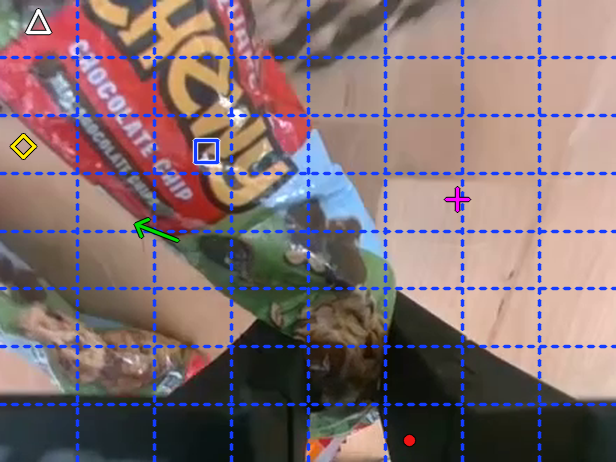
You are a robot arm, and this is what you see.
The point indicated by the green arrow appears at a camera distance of 5 inches.
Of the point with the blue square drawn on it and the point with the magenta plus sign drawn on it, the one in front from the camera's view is the point with the blue square drawn on it.
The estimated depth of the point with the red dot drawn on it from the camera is 3 inches.
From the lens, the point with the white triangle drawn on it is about 2 inches away.
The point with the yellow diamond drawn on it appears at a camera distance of 5 inches.
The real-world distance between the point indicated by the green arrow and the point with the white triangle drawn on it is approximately 3 inches.
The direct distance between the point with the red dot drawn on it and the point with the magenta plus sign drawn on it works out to 3 inches.
